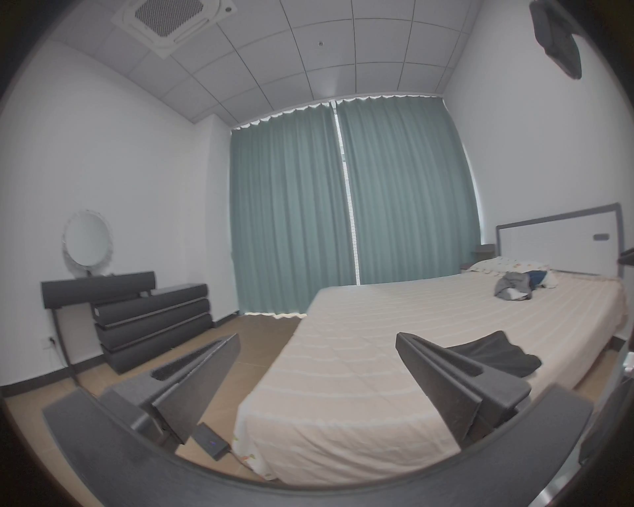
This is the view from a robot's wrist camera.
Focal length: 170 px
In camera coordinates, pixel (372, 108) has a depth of 184.5 centimeters.
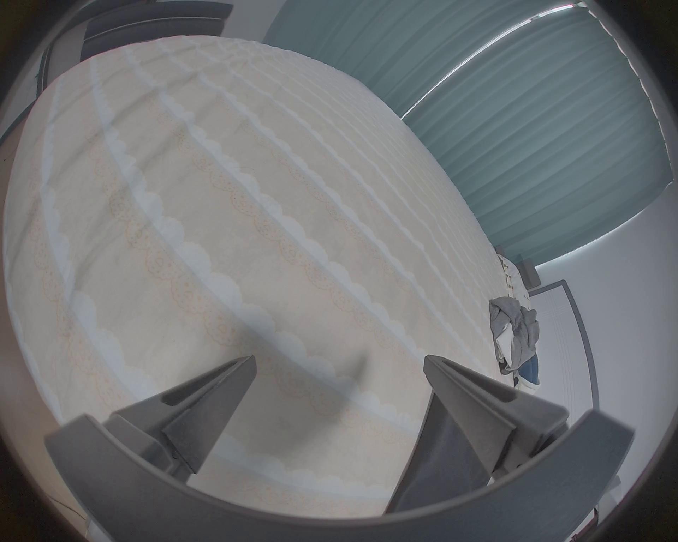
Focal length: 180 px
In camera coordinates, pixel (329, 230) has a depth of 17.8 centimeters.
